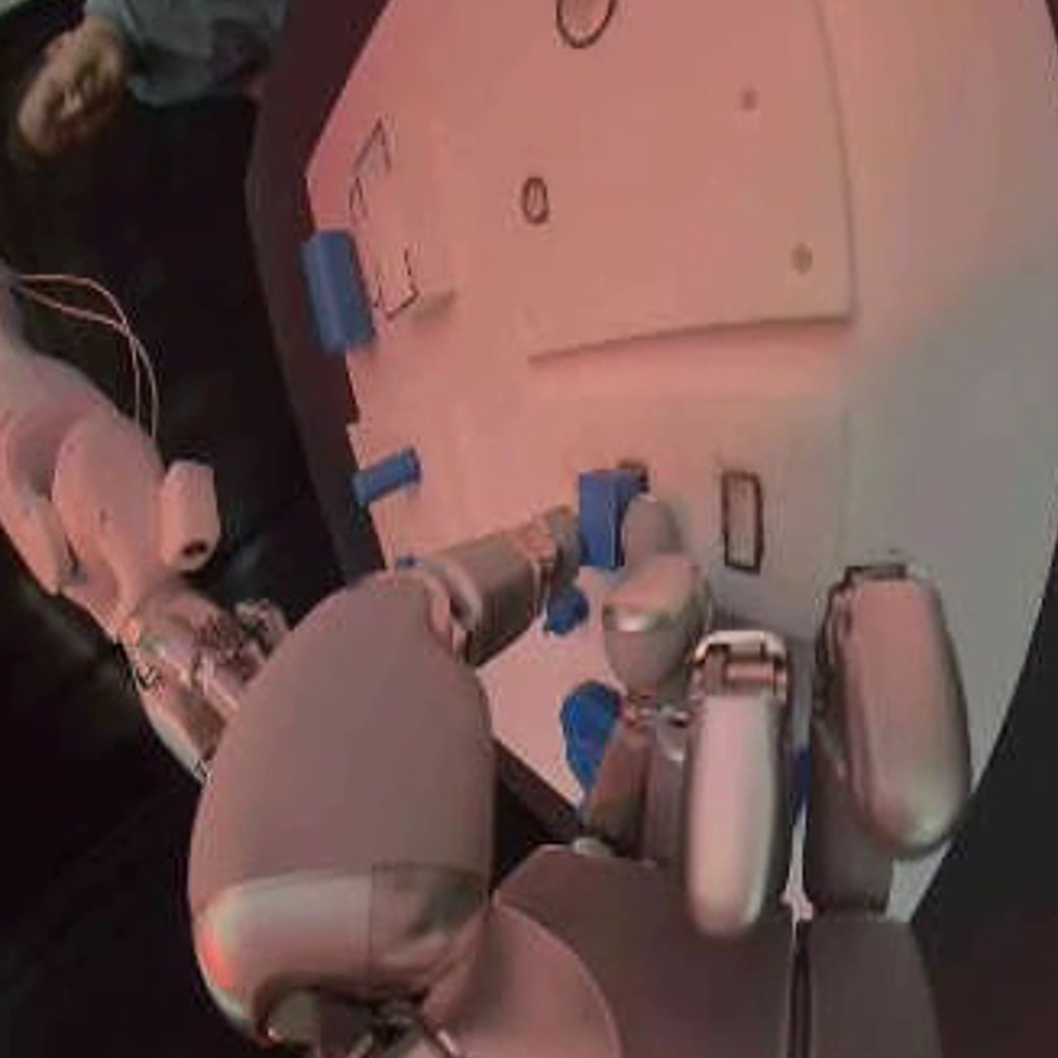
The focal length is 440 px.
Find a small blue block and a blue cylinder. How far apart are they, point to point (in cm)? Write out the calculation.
Small blue block: pixel (334, 283), depth ~ 20.8 cm
Blue cylinder: pixel (393, 470), depth ~ 21.9 cm
Gap in the image plane ~ 9.8 cm
Depth gap = 21.9 - 20.8 = 1.1 cm
Straight-line distance = sqrt(gap in the image plane**2 + depth gap**2) = sqrt(9.8**2 + 1.1**2) = 9.9 cm
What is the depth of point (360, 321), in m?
0.224
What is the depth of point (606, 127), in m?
0.087
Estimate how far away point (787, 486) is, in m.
0.097
